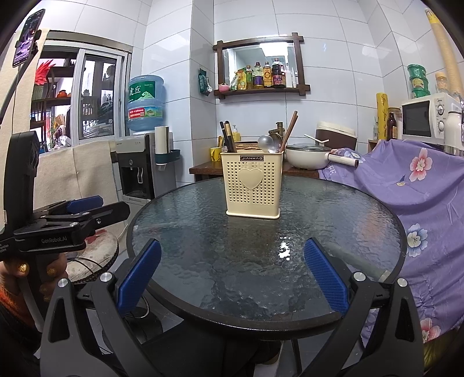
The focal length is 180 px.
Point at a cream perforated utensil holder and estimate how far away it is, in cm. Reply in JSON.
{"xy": [252, 173], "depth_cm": 40.3}
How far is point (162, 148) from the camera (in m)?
1.012
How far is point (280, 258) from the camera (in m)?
0.281
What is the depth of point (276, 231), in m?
0.368
